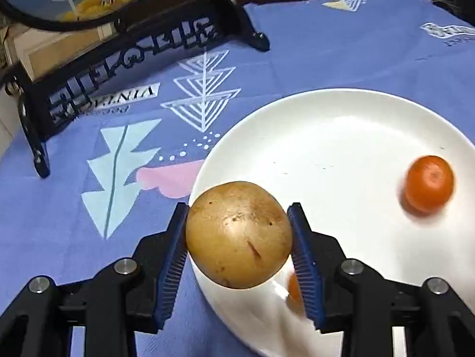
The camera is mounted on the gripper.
The vector from the white plate at pixel column 338, row 153 to the tan round fruit at pixel column 237, row 228 has a length of 19.1 cm.
The real width of the tan round fruit at pixel column 237, row 228 is roughly 3.7 cm.
In the depth comparison of the smaller orange at pixel column 428, row 187 and the tan round fruit at pixel column 237, row 228, the closer one is the tan round fruit.
